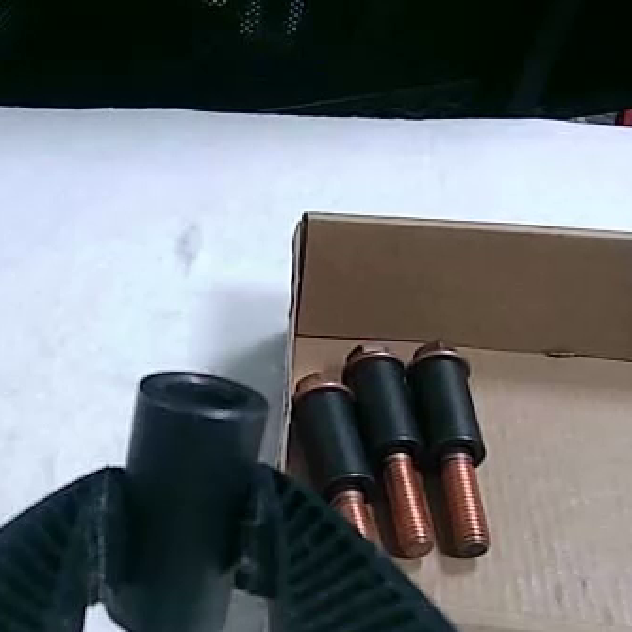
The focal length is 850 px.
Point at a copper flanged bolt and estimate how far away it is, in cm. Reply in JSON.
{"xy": [438, 372], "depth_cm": 26.0}
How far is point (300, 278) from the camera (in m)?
0.284
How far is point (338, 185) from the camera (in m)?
0.382
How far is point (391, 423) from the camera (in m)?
0.244
